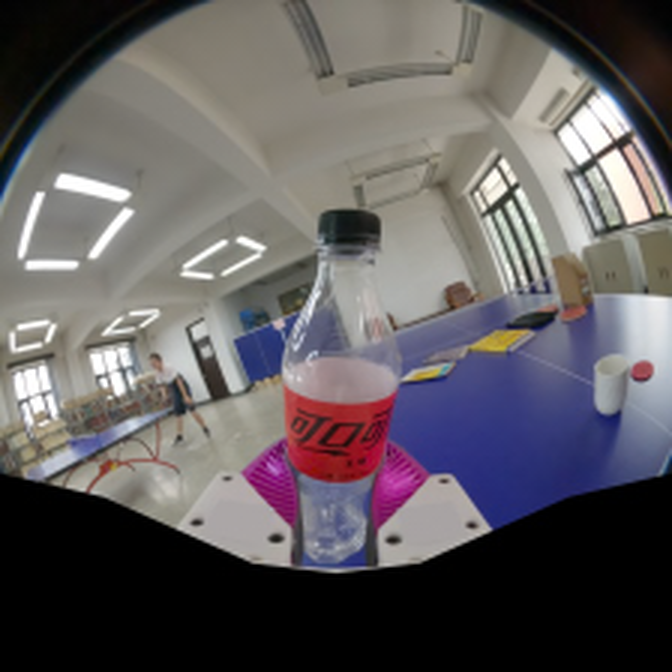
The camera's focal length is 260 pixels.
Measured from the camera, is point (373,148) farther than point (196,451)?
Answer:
no
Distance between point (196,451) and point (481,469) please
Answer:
about 4.2 m
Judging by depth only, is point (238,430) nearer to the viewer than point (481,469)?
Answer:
no
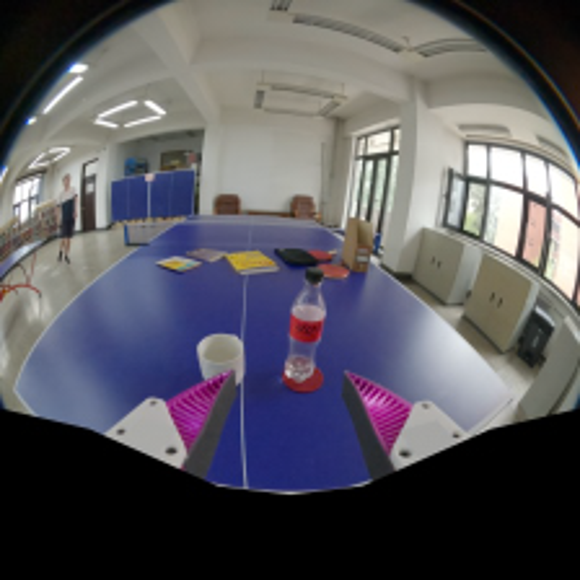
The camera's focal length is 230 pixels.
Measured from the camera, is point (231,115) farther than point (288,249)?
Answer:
yes
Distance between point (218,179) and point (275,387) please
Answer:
about 6.6 m
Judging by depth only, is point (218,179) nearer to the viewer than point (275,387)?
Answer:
no
